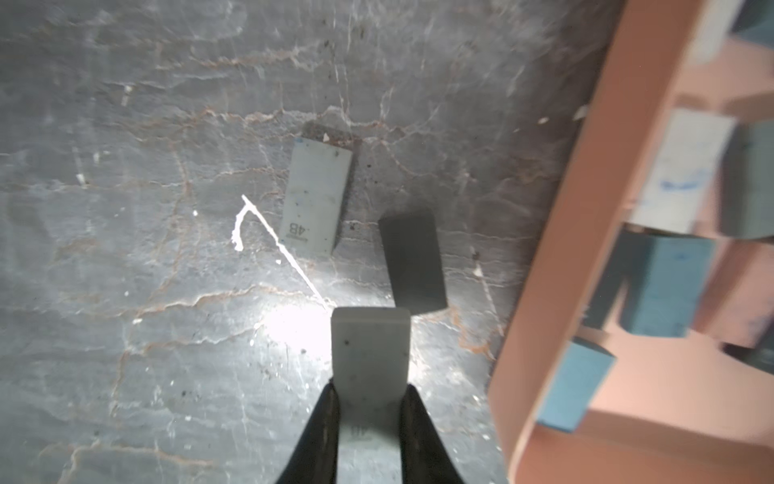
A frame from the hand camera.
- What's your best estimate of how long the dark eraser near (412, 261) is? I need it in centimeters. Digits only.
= 4.9
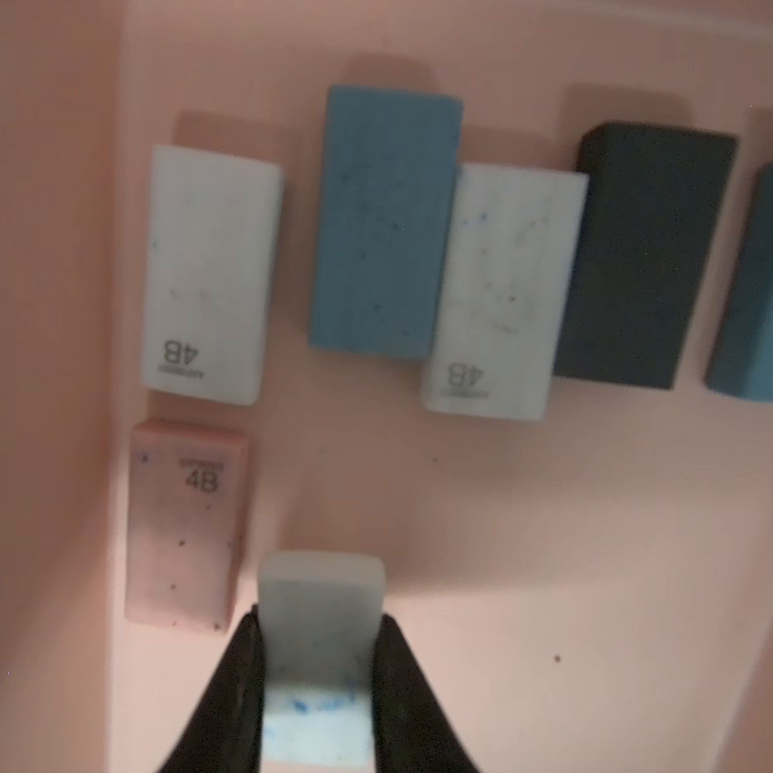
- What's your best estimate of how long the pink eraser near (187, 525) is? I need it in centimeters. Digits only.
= 4.7
